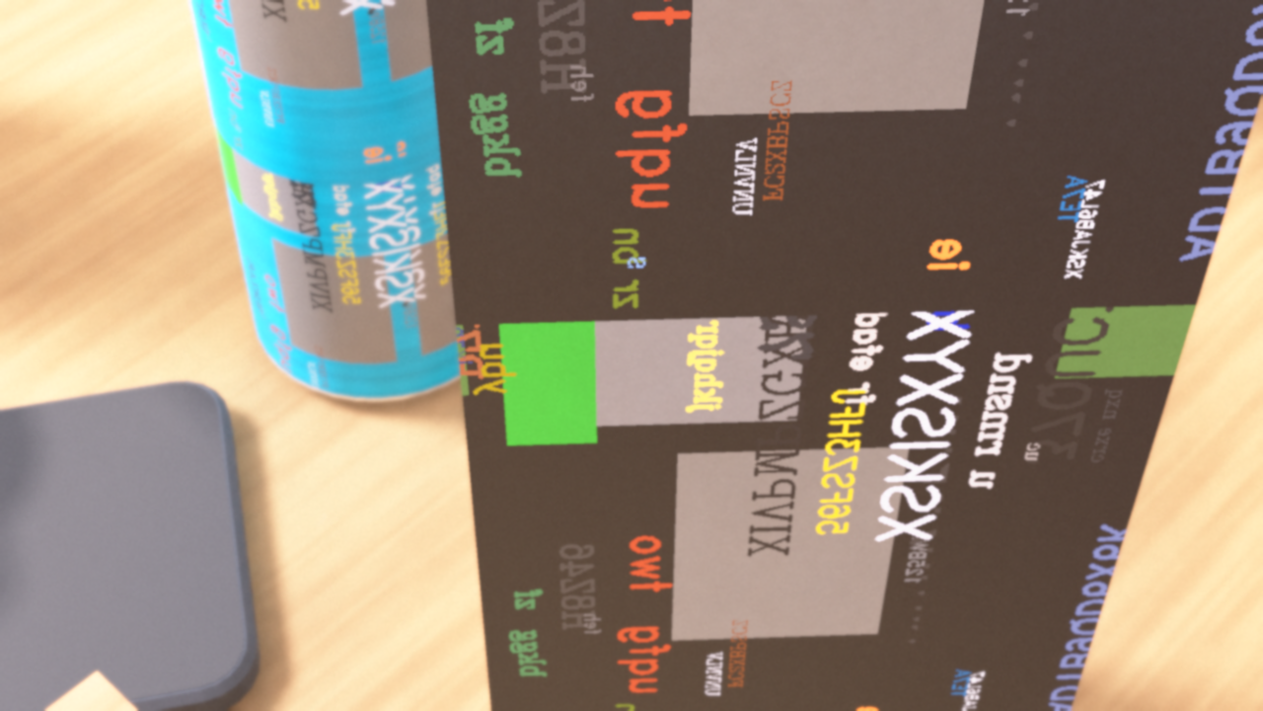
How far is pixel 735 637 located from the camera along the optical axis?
0.243 meters

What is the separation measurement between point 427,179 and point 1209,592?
0.163 meters

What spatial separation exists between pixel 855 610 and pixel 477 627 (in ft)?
0.468

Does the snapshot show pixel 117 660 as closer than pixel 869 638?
No

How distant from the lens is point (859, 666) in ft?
0.816

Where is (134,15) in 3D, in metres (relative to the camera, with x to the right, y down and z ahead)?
(-0.120, -0.082, 0.486)

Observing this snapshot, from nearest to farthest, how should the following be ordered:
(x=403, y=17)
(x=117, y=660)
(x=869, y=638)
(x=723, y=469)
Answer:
(x=723, y=469), (x=869, y=638), (x=403, y=17), (x=117, y=660)

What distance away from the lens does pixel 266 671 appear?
36.3 centimetres

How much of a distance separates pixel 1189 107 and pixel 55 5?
36.6 centimetres

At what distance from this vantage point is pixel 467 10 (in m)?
0.170

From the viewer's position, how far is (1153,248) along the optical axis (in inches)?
7.69

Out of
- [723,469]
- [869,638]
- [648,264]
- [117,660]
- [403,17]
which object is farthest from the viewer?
[117,660]

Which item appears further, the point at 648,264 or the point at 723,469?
the point at 723,469

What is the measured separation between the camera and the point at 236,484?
383 mm

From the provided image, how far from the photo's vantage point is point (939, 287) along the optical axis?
0.651ft

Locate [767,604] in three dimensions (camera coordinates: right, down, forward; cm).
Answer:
(1.6, 2.9, 23.8)

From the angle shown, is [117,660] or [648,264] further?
[117,660]

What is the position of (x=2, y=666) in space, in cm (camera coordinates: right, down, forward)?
(-11.0, 5.4, 35.4)

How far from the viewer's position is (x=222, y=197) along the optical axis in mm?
445

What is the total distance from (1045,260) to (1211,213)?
1.6 cm

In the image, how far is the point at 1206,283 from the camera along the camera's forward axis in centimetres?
42.8

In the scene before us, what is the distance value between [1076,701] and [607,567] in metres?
0.157
